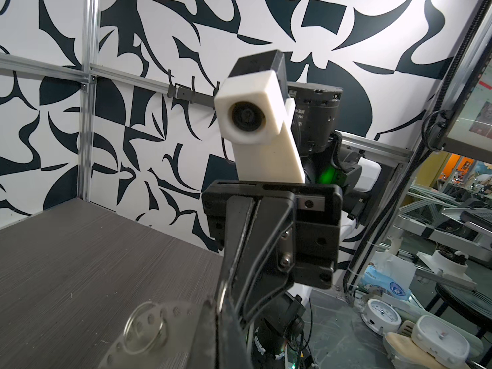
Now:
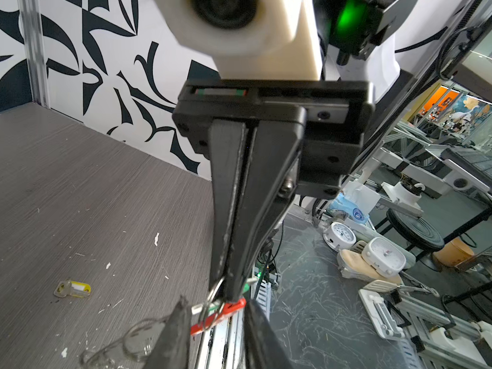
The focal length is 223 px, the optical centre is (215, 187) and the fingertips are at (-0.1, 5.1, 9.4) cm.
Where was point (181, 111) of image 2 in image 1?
[208, 190]
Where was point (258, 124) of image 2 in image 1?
[262, 198]
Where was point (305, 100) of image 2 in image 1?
[295, 193]
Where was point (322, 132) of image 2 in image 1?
[310, 218]
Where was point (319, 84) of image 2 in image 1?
[303, 184]
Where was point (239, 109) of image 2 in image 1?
[250, 191]
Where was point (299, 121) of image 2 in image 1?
[290, 198]
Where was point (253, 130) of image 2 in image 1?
[258, 201]
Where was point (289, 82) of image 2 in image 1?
[284, 183]
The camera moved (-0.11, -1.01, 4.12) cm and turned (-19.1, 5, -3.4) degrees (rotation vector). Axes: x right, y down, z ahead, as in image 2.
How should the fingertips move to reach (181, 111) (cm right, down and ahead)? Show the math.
Match in image 1: (208, 190)
Lens distortion: small, but non-square pixels can throw off triangulation
Estimated depth ≈ 12.2 cm
Right of the camera ≈ -1.9 cm
Down from the camera ≈ -3.9 cm
From the fingertips = (right, down, depth) − fingertips = (-1.9, -3.9, 12.2) − (-0.1, 5.1, 9.4) = (-1.8, -9.0, 2.8) cm
Between the fingers? no
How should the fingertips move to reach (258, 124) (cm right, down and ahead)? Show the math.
Match in image 1: (262, 198)
Lens distortion: small
Without the rotation = (262, 198) rotated by (19.1, -5, 3.4) degrees = (245, 125)
Shift in x = 245 − 258 = -13 px
Pixels from centre = 245 − 215 = 30 px
Depth = (focal length × move right − pixels from centre × move ahead) ÷ shift = (223 × (-0.11) − 30 × 4.12) ÷ (-13) = (-24.53 − 123.6) ÷ (-13) = -148.13 ÷ (-13) = 11.4 cm
Right of the camera ≈ 2.2 cm
Down from the camera ≈ -3.0 cm
From the fingertips = (right, down, depth) − fingertips = (2.2, -3.0, 11.4) − (-0.1, 5.1, 9.4) = (2.3, -8.1, 2.0) cm
Between the fingers? no
